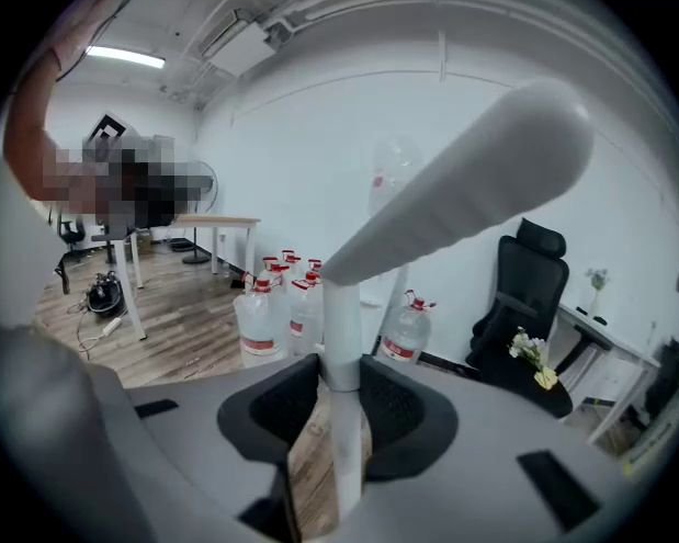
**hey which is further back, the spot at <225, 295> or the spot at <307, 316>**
The spot at <225, 295>

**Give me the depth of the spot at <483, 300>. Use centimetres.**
Roughly 80.9 cm

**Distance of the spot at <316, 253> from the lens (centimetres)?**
Roughly 128.8 cm

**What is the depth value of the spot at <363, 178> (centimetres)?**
Roughly 102.6 cm

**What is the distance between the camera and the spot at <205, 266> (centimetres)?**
Roughly 186.8 cm

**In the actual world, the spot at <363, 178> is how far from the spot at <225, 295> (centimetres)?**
Roughly 153.2 cm

